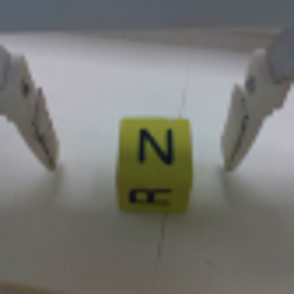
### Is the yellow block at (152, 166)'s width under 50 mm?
Yes.

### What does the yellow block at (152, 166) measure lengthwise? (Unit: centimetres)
4 cm.

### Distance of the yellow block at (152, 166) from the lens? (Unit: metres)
0.16 m.

